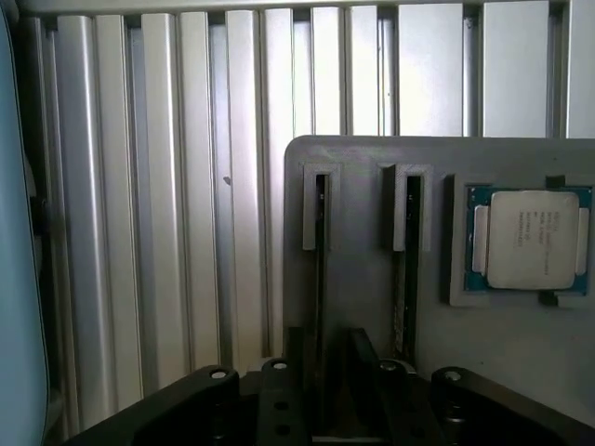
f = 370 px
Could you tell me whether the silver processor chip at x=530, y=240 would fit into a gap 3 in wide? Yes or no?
Yes.

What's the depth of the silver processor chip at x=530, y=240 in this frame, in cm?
Its depth is about 15.5 cm.

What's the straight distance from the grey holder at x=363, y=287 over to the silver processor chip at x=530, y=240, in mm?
The distance is about 74 mm.

